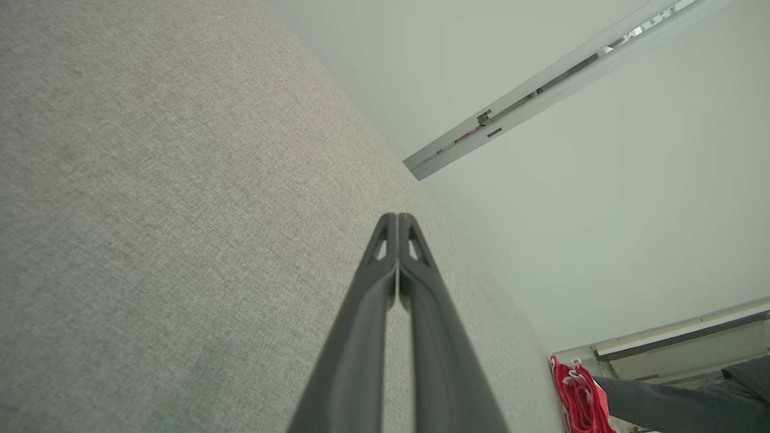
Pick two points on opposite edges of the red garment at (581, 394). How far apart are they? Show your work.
True size: about 7.3 cm
Opposite edges: (560, 400), (602, 389)
Size in pixels = sqrt((602 - 560)^2 + (400 - 389)^2) = 43 px
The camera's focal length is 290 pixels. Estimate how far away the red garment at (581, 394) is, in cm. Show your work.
Distance = focal length * true size / size in pixels = 290 * 7.3 / 43 = 49.2 cm
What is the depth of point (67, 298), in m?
0.115
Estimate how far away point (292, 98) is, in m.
0.292
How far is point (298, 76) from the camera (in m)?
0.324
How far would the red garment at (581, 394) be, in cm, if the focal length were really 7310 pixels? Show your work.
Distance = focal length * true size / size in pixels = 7310 * 7.3 / 43 = 1241.0 cm
